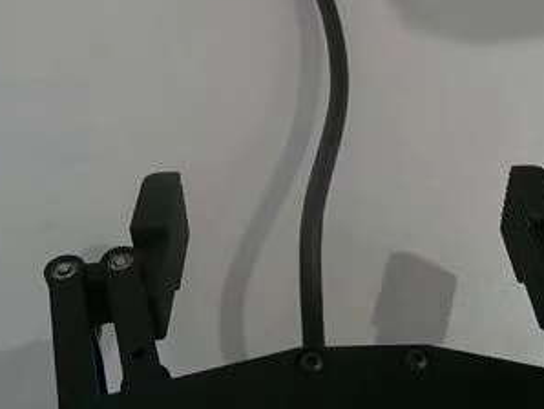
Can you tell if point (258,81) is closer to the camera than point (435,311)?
No.
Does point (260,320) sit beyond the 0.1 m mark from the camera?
Yes.
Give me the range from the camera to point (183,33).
Its depth is about 0.260 m.
